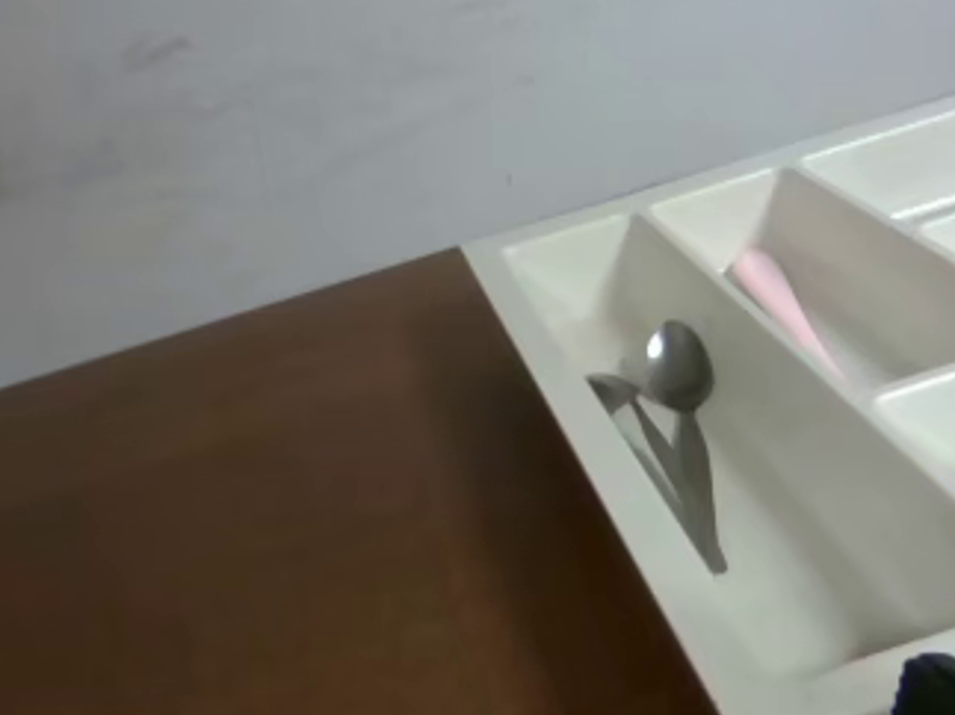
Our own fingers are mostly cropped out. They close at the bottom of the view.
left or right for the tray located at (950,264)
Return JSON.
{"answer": "right"}
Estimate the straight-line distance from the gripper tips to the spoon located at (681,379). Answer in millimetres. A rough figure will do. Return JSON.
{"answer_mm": 344}
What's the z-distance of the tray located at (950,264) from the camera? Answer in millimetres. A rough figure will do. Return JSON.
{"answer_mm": 383}
